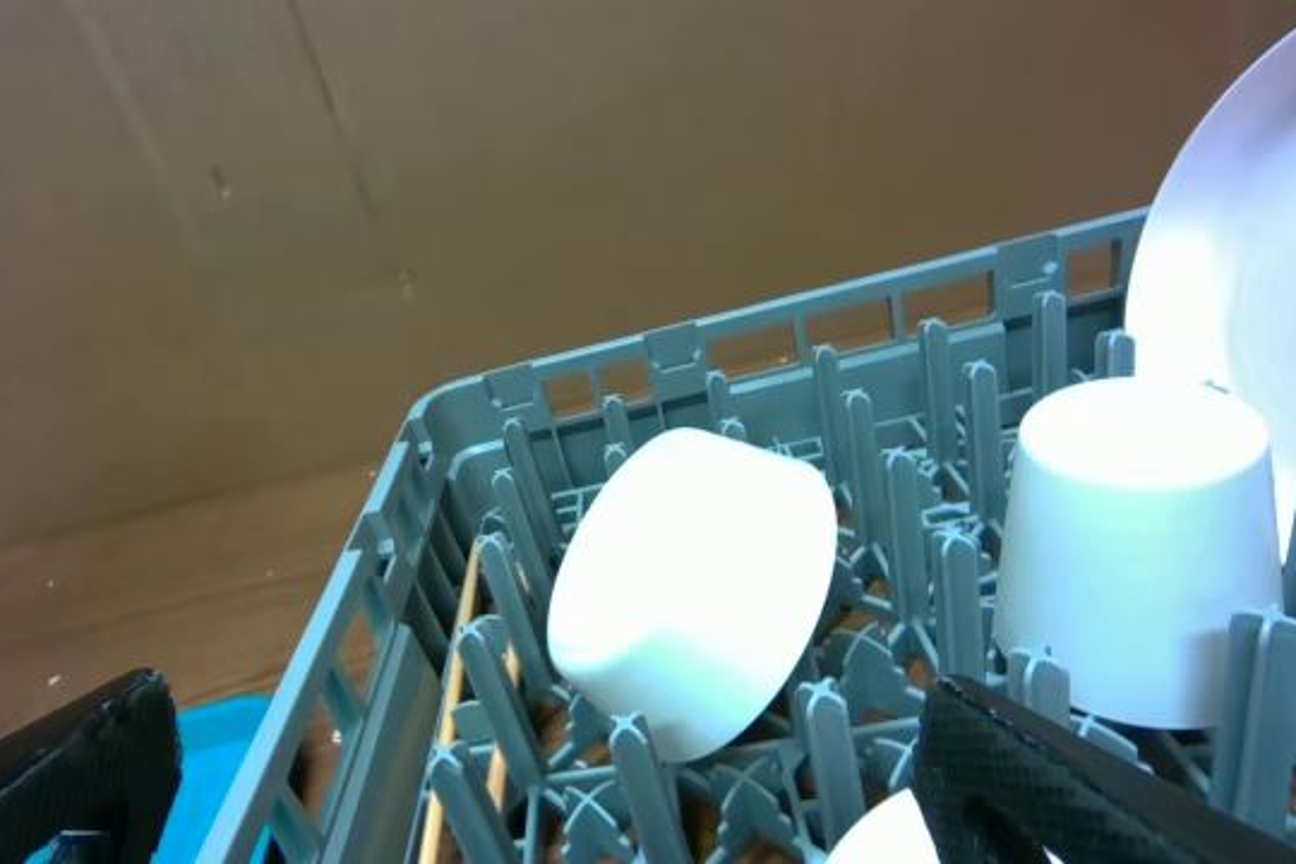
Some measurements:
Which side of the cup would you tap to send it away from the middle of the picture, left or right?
Left.
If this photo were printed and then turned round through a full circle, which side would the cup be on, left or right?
Right.
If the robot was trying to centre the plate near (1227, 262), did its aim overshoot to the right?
No.
